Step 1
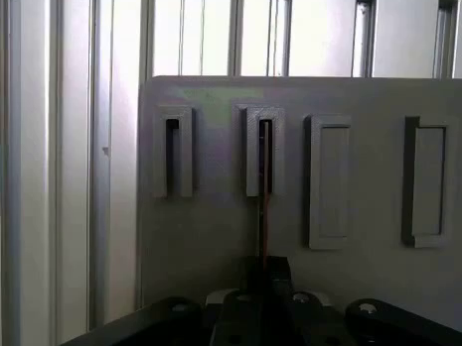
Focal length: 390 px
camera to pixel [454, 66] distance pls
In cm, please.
18
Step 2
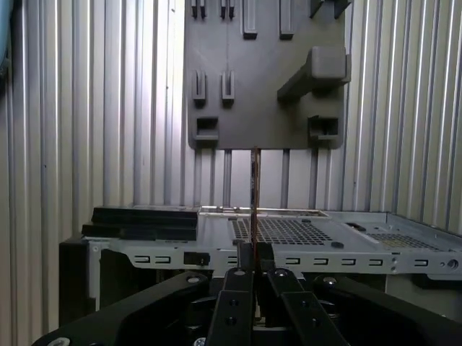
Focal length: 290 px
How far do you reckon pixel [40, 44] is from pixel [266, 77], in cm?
29
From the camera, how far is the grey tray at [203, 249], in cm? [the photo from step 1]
18
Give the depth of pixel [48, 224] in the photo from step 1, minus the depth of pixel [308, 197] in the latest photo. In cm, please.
-21
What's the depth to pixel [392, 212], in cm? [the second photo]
39
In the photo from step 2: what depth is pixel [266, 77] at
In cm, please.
37
